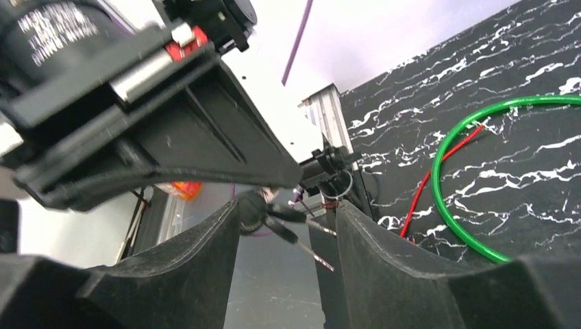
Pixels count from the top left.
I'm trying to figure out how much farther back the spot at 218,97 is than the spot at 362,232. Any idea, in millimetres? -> 59 millimetres.
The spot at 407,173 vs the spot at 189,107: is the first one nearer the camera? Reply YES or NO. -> NO.
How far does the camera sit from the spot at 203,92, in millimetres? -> 155 millimetres.
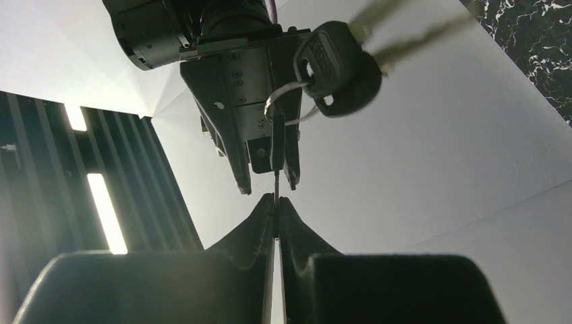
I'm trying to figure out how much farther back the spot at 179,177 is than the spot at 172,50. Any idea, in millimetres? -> 735 millimetres.
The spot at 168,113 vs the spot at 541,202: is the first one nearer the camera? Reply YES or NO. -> NO.
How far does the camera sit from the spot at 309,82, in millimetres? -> 171 millimetres.
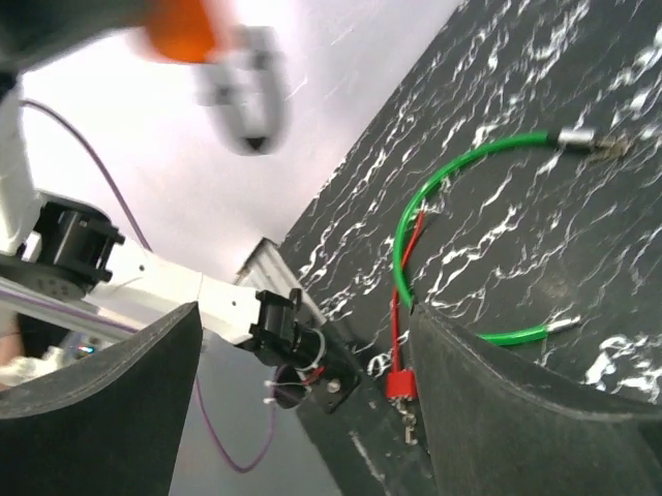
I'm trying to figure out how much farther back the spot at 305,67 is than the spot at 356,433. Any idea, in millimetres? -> 228 millimetres.
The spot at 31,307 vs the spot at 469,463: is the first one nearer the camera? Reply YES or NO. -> NO.
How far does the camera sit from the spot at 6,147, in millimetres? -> 318 millimetres.
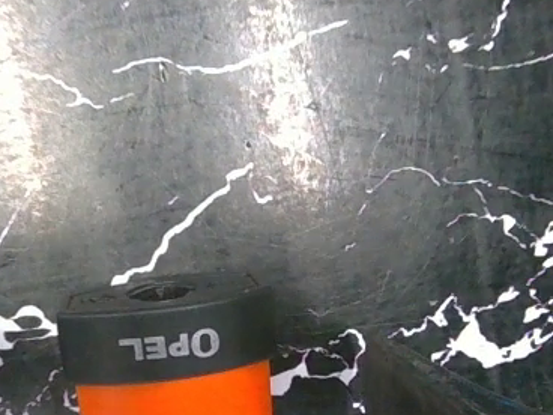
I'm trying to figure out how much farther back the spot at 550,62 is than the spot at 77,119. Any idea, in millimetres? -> 25 millimetres.
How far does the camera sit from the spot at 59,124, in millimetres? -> 143 millimetres.
